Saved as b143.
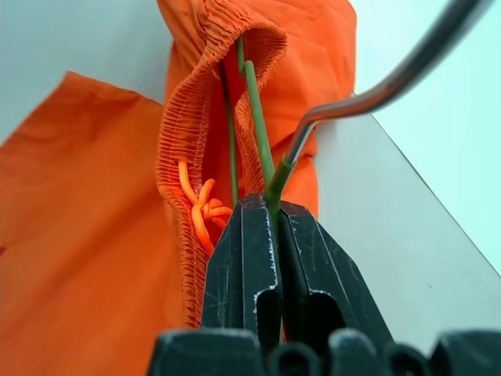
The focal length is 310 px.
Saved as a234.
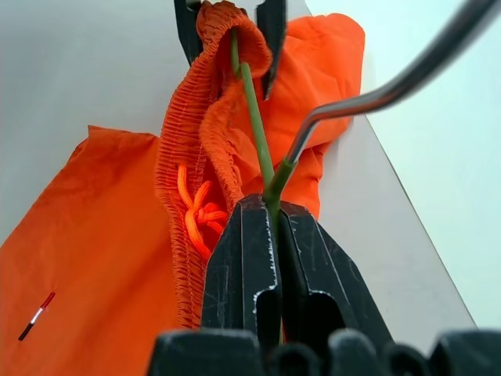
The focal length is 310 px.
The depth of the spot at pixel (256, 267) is six centimetres.
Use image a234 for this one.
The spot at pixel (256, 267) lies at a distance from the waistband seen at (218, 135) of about nine centimetres.
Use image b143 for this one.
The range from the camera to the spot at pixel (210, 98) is fourteen centimetres.
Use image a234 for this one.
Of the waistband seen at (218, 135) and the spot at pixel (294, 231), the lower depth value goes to the spot at pixel (294, 231).
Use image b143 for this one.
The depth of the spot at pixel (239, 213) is seven centimetres.
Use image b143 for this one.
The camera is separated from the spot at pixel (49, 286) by twenty-three centimetres.
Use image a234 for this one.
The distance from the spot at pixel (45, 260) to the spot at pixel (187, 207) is sixteen centimetres.
